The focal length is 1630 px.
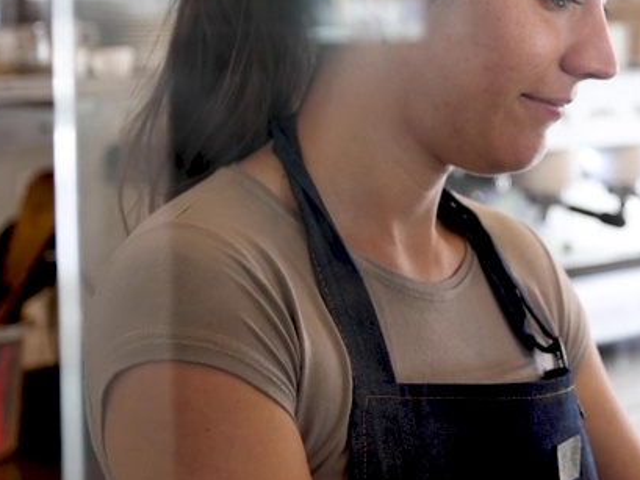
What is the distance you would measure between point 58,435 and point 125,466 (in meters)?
2.33

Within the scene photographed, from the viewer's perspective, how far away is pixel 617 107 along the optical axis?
741mm

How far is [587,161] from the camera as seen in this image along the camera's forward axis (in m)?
0.76

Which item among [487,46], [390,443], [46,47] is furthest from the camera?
[46,47]

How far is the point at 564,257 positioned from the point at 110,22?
27cm

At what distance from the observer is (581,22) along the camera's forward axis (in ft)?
1.98

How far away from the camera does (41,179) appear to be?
119 inches

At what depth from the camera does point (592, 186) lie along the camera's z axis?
77 centimetres

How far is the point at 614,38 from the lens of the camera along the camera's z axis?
0.67 m

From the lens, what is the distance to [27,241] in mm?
2973

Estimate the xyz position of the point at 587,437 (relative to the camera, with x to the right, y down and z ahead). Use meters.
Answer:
(0.12, 0.09, 0.73)

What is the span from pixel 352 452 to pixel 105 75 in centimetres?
20

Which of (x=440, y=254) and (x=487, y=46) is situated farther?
(x=440, y=254)

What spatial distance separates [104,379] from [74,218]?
7 centimetres

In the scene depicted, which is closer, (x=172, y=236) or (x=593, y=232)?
(x=172, y=236)

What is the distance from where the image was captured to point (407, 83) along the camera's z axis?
0.64m

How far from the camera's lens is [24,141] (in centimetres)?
327

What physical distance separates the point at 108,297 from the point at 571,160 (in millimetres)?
228

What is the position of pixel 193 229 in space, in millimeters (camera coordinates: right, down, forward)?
(-50, -5, 658)

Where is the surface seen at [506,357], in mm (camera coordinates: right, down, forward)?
(92, 58, 808)

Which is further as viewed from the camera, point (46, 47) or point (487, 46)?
point (46, 47)

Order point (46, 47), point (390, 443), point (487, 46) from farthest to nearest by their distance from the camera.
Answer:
1. point (46, 47)
2. point (390, 443)
3. point (487, 46)

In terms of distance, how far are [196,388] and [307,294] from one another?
83mm
